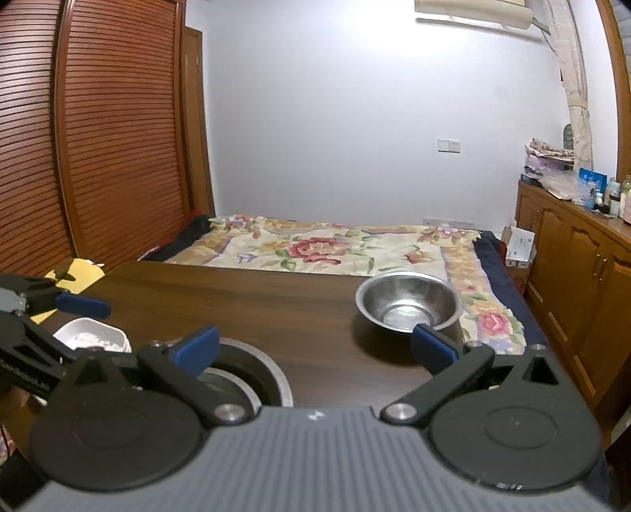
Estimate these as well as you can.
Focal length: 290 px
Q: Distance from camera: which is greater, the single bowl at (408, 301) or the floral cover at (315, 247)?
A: floral cover
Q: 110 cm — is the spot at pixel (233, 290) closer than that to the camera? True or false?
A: True
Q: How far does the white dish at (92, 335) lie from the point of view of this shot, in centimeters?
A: 31.9
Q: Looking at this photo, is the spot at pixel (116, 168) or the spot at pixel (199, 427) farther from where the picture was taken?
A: spot at pixel (116, 168)
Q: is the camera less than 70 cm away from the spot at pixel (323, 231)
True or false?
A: False
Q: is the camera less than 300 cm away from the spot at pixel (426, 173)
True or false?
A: True
